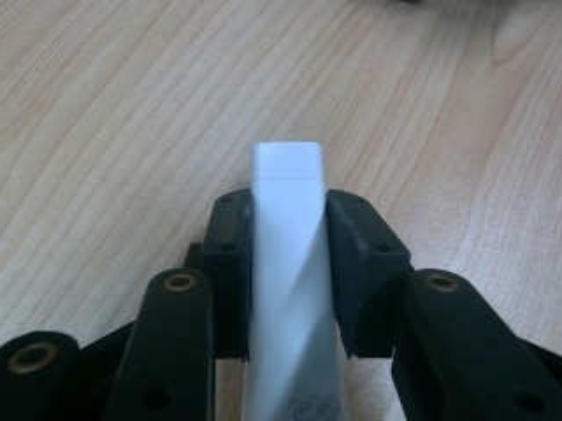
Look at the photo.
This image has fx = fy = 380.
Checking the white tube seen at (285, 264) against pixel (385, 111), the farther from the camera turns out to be pixel (385, 111).
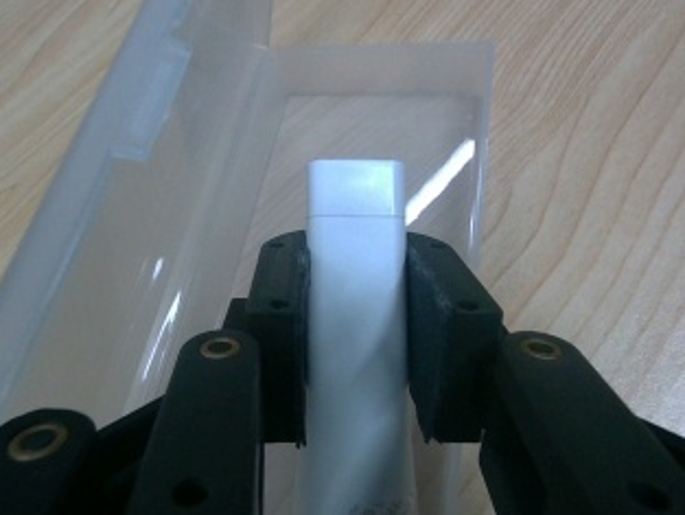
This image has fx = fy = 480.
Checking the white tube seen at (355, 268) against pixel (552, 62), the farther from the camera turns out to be pixel (552, 62).
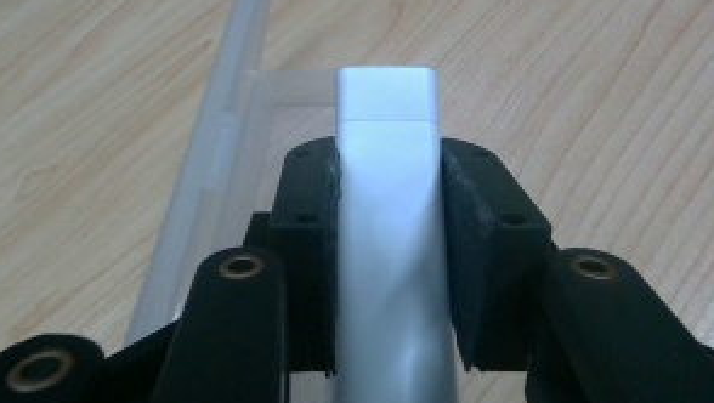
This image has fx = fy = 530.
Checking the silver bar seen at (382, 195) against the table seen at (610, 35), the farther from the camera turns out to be the table.
